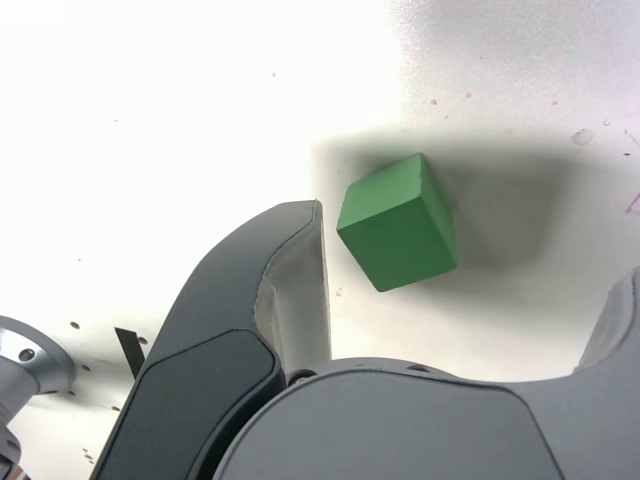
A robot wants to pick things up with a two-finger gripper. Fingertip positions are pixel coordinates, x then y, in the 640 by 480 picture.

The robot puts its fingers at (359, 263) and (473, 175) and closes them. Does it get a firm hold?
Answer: Yes

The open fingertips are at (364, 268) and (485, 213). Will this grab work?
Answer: Yes

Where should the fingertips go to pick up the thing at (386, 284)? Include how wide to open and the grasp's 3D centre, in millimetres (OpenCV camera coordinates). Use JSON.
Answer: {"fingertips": [[320, 168], [492, 225]], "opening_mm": 86, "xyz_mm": [42, -21, 185]}

